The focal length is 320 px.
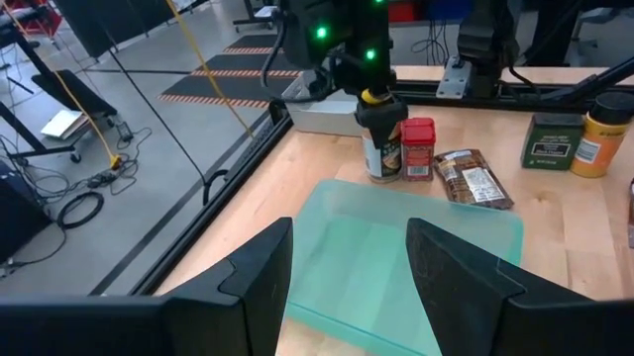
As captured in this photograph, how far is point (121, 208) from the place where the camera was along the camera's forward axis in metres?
1.95

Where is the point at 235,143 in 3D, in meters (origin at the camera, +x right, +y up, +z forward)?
(-0.587, 0.259, 2.237)

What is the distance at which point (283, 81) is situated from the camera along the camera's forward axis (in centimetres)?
277.3

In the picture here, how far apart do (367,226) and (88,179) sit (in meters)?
2.44

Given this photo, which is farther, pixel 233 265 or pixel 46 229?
pixel 46 229

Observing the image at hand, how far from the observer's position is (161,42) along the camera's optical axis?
439.6cm

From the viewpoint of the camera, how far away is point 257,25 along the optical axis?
4.17 m

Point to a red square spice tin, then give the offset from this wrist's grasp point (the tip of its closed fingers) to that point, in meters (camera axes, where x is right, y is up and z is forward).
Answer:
(418, 148), offset (0.134, 0.066, 0.358)

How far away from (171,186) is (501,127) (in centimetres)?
192.0

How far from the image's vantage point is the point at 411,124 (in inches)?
19.19

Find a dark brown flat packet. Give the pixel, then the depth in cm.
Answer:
(474, 178), 48.2 cm

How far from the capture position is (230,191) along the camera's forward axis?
56.2 cm

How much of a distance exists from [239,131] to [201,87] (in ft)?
3.42

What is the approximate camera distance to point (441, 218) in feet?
1.36

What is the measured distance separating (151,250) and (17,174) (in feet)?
3.68

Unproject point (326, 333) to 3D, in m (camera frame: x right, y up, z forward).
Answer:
(0.008, -0.174, 0.363)

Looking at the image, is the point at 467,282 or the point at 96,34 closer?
the point at 467,282

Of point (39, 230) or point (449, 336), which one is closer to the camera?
point (449, 336)

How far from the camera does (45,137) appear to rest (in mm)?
2585
